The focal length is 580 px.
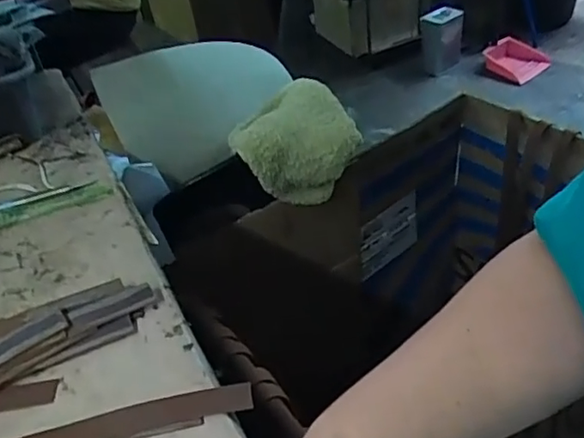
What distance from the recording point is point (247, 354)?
2.096 ft

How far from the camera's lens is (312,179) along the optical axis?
2.513 feet

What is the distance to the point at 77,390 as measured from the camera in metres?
0.404

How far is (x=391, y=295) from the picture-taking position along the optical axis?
1190 mm

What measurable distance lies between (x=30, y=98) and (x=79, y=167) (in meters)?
0.098

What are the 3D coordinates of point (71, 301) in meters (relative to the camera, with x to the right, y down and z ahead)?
(-0.166, 0.062, 0.448)

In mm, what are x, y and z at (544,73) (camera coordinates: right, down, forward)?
(985, -567, 2235)

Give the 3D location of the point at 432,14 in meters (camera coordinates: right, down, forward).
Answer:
(0.535, -0.779, 2.203)

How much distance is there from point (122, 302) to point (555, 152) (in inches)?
27.69

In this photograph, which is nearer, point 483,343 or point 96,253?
point 483,343

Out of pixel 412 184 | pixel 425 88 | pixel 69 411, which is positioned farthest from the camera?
pixel 425 88

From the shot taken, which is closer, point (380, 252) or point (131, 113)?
point (131, 113)

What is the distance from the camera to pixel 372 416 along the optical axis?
289mm

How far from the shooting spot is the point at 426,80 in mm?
2270

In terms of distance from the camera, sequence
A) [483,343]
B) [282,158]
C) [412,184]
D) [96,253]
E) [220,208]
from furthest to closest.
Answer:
[412,184] > [220,208] > [282,158] > [96,253] > [483,343]

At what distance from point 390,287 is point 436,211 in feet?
0.607

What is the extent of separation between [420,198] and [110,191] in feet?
2.103

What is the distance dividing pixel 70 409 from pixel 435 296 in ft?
3.068

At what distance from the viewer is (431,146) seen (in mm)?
990

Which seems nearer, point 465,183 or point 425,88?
point 465,183

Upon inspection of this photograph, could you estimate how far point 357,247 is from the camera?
1001 mm

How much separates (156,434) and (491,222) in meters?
0.889

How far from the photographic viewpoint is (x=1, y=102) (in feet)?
2.059
